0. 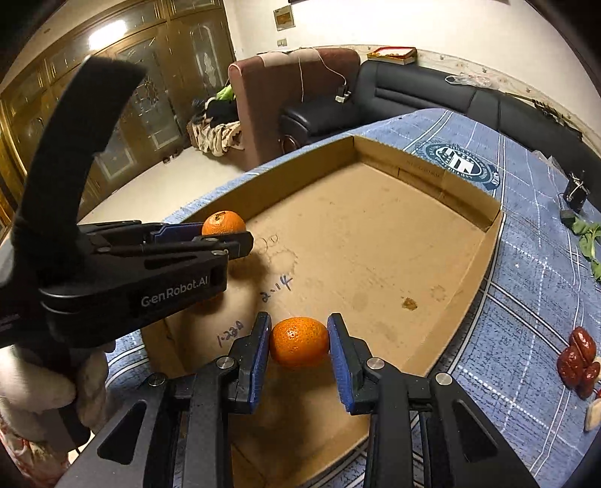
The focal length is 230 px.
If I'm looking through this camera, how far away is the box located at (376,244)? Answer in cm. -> 18.9 cm
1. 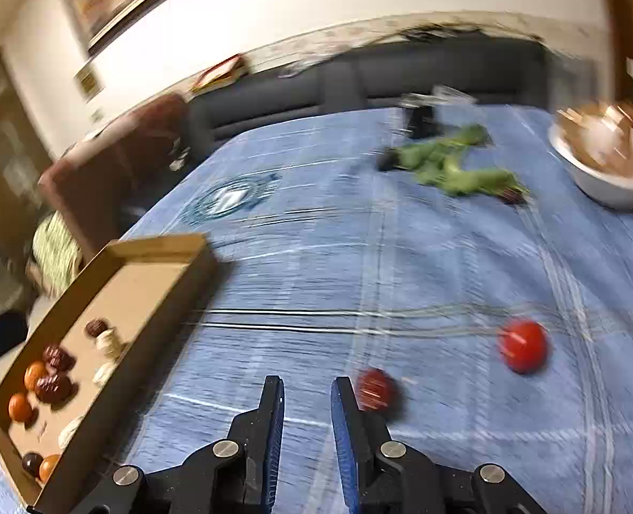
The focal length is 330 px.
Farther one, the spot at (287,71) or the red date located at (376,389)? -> the spot at (287,71)
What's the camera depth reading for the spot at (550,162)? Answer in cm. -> 32.9 cm
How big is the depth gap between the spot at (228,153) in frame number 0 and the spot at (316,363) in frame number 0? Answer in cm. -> 171.1 cm
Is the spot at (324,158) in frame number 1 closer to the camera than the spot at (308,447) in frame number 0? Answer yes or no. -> no
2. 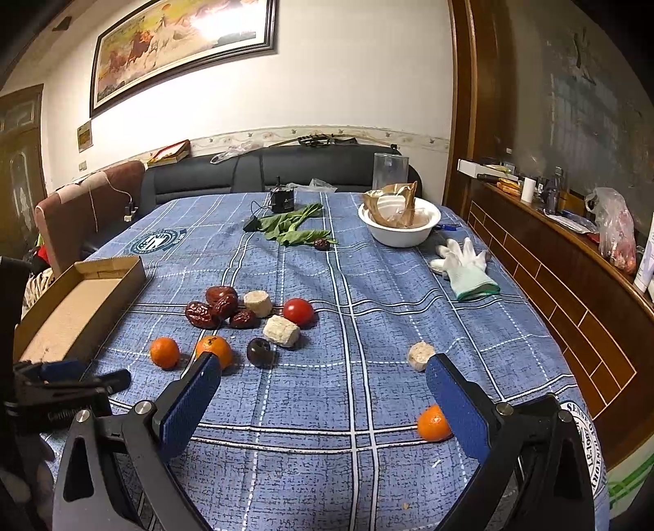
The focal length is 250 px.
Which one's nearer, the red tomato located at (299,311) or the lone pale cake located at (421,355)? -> the lone pale cake
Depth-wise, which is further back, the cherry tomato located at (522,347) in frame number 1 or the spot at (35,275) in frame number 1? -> the spot at (35,275) in frame number 1
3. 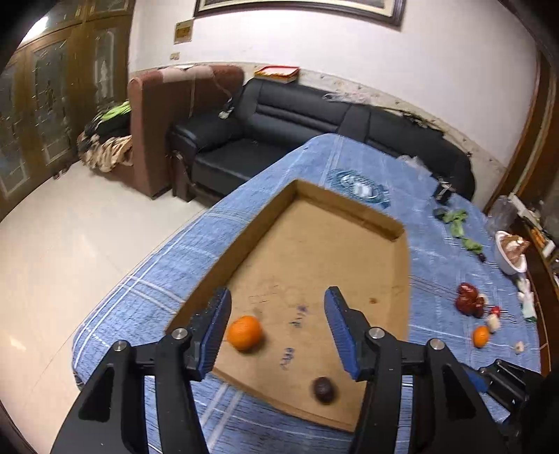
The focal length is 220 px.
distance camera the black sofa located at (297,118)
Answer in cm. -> 130.9 cm
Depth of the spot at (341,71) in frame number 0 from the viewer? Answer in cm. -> 120.1 cm
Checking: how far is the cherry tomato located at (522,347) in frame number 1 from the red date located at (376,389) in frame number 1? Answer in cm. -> 9.0 cm
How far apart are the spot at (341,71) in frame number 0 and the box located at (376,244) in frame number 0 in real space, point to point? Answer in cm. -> 166.6 cm
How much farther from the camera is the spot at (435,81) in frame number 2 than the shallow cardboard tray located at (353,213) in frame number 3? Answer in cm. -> 77.5 cm
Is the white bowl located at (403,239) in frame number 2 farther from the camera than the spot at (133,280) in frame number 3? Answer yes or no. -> yes
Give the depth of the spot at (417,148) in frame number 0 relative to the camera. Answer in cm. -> 30.3 cm
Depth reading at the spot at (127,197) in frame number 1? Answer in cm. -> 145.8 cm
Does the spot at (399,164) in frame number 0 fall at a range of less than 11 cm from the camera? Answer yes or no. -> no
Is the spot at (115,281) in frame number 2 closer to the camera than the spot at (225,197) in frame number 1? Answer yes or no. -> yes
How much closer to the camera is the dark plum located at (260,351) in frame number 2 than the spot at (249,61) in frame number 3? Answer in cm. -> 118.9 cm
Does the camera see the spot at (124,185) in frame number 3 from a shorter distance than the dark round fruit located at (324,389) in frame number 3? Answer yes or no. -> no
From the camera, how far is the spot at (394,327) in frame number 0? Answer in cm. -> 14.3 cm
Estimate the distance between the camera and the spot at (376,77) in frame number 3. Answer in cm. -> 111.4 cm
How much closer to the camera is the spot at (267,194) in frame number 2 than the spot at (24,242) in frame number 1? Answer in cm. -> 161.6 cm
